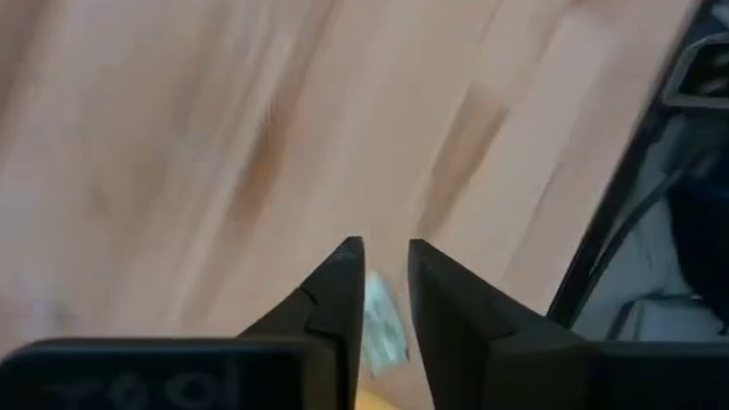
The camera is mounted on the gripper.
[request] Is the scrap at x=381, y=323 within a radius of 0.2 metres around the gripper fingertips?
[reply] yep
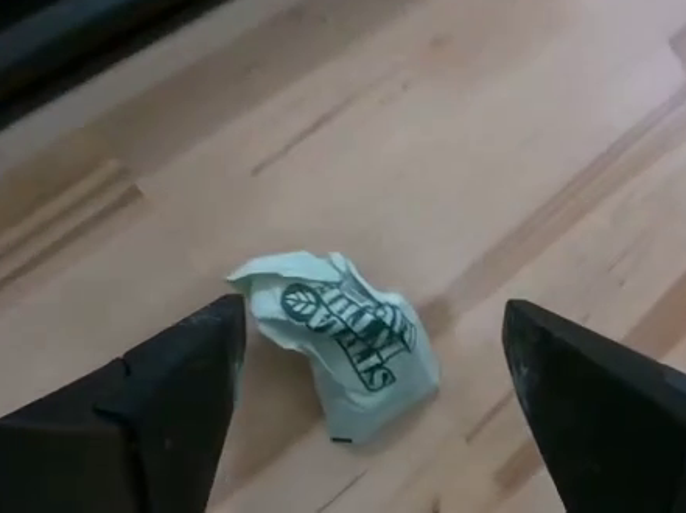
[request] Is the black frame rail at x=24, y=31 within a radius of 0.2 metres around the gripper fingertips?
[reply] yep
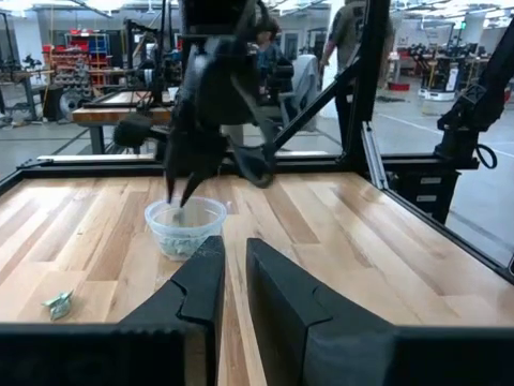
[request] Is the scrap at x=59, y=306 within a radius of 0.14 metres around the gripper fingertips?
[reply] nope
